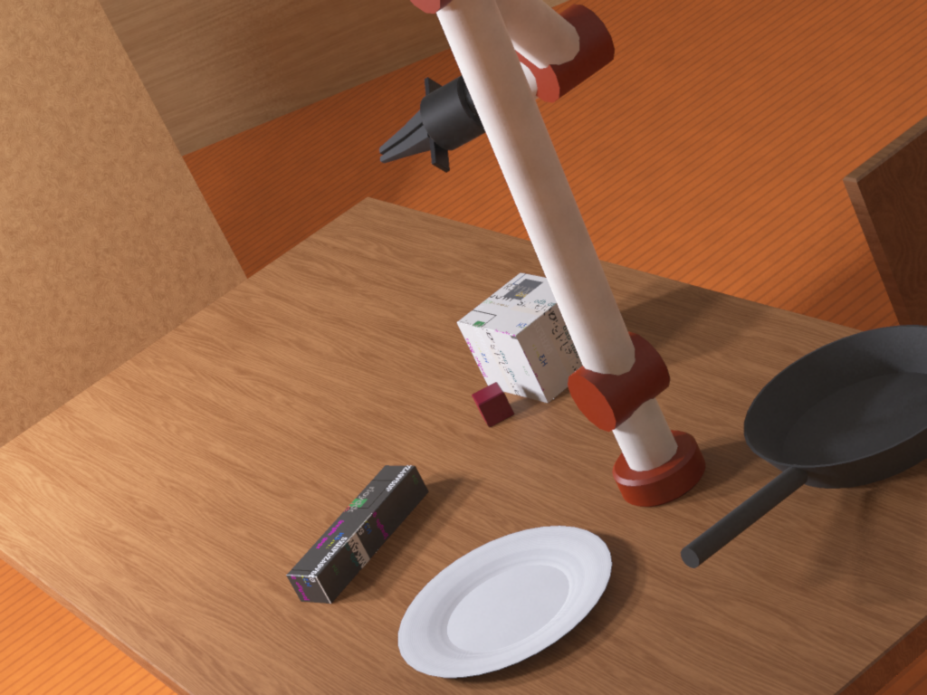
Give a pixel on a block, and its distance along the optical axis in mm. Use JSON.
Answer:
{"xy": [492, 404], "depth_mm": 2640}

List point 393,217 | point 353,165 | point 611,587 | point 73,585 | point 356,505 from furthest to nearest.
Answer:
1. point 353,165
2. point 393,217
3. point 73,585
4. point 356,505
5. point 611,587

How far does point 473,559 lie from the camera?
2390mm

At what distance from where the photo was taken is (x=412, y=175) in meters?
5.230

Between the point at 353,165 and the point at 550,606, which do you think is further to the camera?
the point at 353,165

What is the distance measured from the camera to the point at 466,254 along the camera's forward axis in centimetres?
309.8

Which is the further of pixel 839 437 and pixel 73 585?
pixel 73 585

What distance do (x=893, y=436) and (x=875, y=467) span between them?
81 millimetres

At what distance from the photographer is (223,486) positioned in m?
2.812

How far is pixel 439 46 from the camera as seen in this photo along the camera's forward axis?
19.264 feet

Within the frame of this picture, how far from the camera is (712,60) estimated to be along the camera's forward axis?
505.7 centimetres

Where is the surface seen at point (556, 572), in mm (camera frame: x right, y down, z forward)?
(94, 228, 2320)

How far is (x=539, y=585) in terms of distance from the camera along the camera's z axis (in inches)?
91.00

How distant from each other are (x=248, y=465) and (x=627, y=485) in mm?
648

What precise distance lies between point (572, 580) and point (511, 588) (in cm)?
7.3

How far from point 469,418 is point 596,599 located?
507mm

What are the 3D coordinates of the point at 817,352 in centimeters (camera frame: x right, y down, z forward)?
(37.1, 0.5, 239.3)

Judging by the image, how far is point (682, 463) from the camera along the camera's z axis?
233.9cm
